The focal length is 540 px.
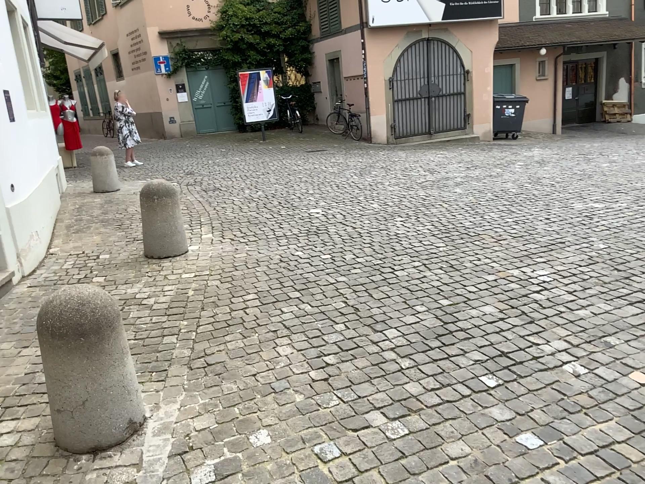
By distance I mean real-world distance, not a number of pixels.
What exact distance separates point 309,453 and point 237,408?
497 millimetres

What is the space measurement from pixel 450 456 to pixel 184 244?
132 inches

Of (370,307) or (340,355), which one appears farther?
(370,307)

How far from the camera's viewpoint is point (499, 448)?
221 cm

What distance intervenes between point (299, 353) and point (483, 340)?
108cm

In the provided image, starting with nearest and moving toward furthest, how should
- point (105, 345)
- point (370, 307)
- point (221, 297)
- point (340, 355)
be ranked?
point (105, 345), point (340, 355), point (370, 307), point (221, 297)

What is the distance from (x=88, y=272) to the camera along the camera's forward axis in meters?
4.66

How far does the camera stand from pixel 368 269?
14.3 feet

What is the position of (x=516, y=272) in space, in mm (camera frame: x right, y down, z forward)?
(1564, 235, 4199)

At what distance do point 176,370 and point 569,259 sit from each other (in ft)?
10.7

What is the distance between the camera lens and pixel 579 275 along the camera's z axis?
4.10 metres

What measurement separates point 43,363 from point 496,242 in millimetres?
3911

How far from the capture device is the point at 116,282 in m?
4.36

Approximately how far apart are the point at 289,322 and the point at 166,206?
2008 mm

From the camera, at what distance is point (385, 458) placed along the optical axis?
7.15 ft

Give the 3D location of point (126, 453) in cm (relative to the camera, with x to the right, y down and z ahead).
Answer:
(-82, 91, 231)

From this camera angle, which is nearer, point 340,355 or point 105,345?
point 105,345

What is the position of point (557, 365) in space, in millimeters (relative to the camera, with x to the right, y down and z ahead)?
(1267, 650, 2830)

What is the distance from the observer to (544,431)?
2.31 m

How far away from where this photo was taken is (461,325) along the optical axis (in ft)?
10.9

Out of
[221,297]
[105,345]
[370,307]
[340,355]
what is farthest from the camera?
[221,297]

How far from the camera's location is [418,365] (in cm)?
288
